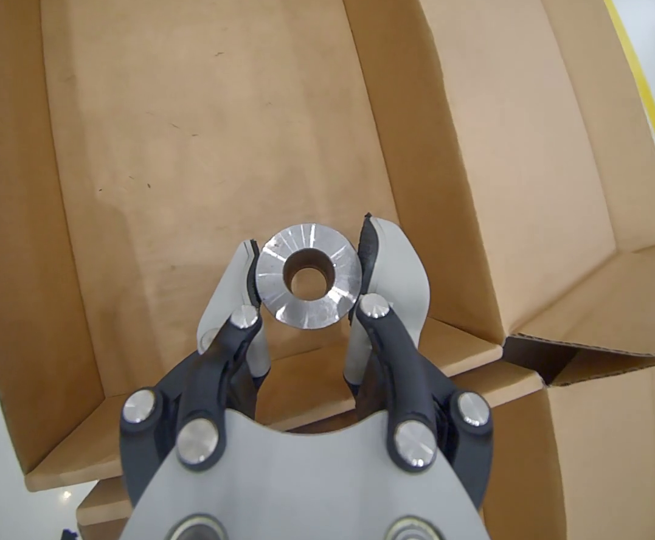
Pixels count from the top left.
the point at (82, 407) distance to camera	0.147 m
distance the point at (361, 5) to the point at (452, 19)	0.064 m
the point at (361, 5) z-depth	0.165 m
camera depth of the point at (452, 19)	0.137 m
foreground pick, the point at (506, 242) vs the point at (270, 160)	The point at (506, 242)
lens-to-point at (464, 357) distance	0.134 m
